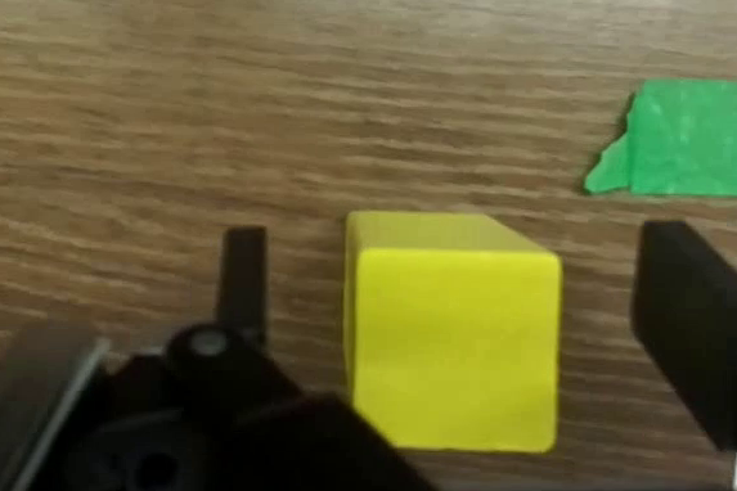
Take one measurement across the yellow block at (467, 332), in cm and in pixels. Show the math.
Physical size ≈ 3.5 cm
Opposite edges: (343, 328), (560, 335)
Size in the image = sqrt((560 - 343)^2 + (335 - 328)^2) = 217 px
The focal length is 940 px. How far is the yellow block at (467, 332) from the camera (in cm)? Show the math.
Distance = focal length * physical size / size in the image = 940 * 3.5 / 217 = 15.2 cm
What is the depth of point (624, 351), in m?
0.21
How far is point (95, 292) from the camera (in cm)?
20.9
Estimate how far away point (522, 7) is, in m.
0.20
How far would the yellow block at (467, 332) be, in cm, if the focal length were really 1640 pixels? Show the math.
Distance = focal length * physical size / size in the image = 1640 * 3.5 / 217 = 26.5 cm
